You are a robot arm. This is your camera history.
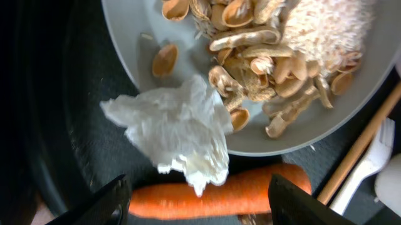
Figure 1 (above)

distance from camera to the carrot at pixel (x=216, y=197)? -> 135 mm
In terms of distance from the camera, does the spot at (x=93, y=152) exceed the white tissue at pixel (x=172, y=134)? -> yes
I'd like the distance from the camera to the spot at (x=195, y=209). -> 134 mm
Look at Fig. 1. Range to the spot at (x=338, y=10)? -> 125 mm
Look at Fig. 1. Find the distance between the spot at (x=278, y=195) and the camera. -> 85 mm
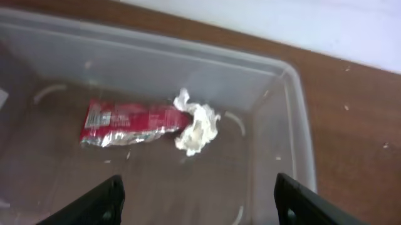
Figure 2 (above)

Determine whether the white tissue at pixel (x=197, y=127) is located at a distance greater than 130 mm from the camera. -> yes
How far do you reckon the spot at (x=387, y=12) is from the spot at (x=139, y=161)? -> 396 mm
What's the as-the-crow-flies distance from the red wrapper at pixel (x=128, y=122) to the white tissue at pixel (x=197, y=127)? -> 82 mm
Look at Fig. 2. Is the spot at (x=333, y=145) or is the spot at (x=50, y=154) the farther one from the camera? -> the spot at (x=333, y=145)
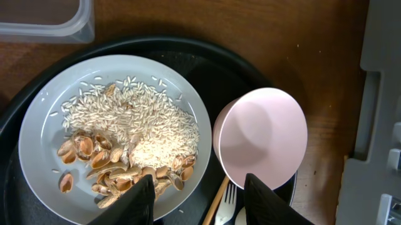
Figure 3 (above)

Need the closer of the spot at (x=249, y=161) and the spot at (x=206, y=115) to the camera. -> the spot at (x=206, y=115)
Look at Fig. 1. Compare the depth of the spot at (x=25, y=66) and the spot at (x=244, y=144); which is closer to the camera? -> the spot at (x=25, y=66)
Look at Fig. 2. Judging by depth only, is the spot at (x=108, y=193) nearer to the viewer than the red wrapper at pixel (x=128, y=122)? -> yes
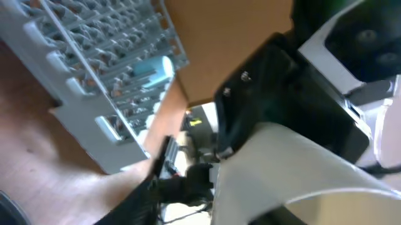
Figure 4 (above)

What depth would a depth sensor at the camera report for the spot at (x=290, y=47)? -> 140 mm
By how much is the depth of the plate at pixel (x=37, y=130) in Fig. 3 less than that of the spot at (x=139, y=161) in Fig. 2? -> 51 mm
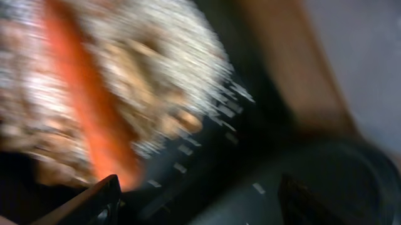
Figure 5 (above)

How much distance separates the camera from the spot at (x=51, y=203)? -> 158 mm
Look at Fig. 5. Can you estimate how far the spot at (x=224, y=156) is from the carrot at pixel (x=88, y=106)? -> 125 mm
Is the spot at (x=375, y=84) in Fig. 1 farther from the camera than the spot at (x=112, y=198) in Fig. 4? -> no
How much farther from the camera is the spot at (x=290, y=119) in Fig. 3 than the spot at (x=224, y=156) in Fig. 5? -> 58 mm
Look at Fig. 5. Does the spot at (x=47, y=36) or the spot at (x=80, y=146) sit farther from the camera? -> the spot at (x=80, y=146)
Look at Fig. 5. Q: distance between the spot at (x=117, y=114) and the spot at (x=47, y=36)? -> 65 mm
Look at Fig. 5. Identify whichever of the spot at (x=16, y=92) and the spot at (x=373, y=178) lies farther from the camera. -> the spot at (x=373, y=178)
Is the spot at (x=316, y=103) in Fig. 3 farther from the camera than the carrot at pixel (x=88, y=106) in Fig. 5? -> yes
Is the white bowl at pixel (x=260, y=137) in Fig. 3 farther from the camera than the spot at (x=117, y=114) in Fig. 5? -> yes
